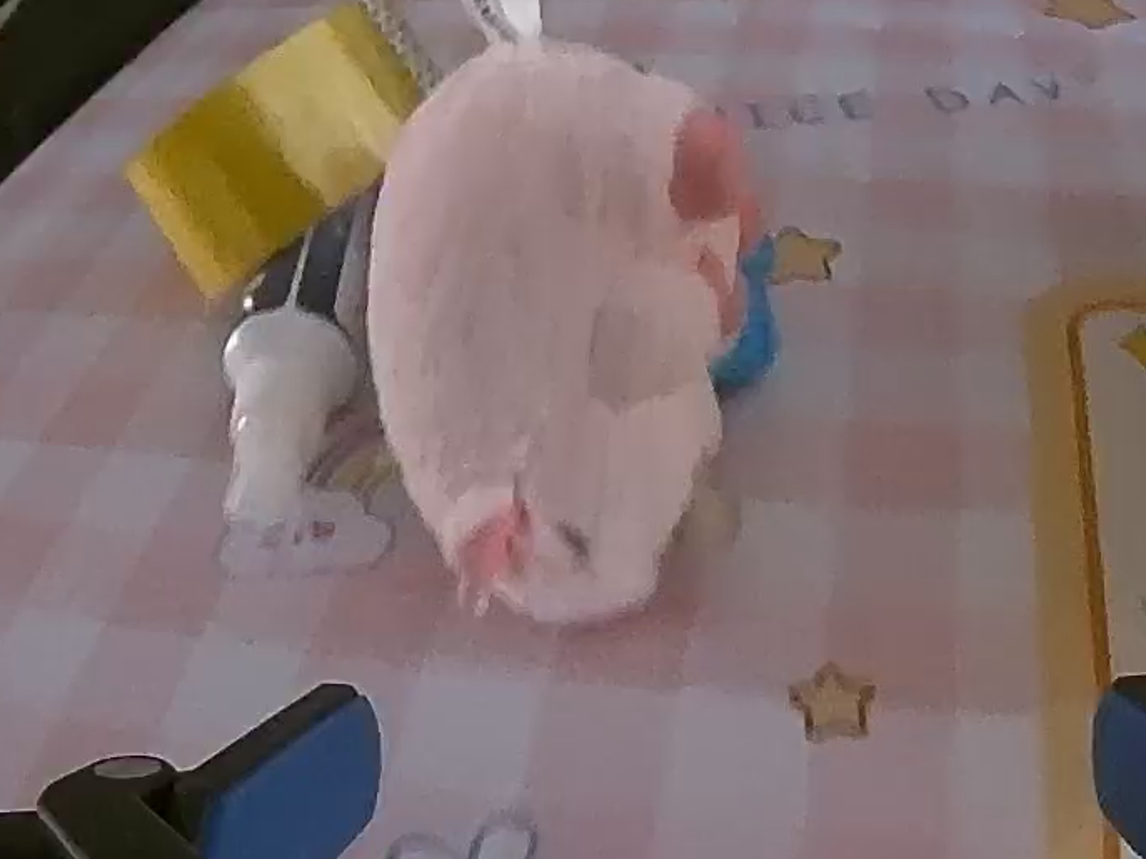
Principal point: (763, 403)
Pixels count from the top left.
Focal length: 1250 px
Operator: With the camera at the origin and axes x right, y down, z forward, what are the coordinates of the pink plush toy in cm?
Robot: (-3.1, -3.3, 21.3)
